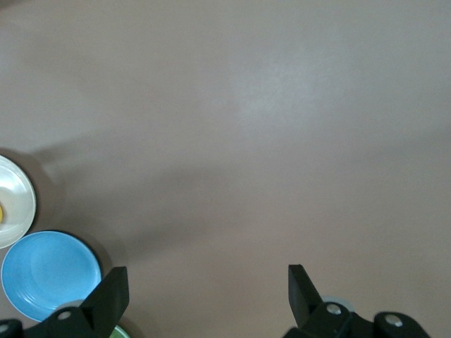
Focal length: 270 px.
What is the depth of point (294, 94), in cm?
51.4
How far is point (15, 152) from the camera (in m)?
0.529
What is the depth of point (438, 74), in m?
0.508
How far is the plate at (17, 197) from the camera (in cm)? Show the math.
True size ~ 15.0 cm
Opposite edges: (17, 166), (17, 239)
Size in pixels = 239 - 166 = 73 px
Depth = focal length * true size / size in pixels = 270 * 15.0 / 73 = 55.5 cm
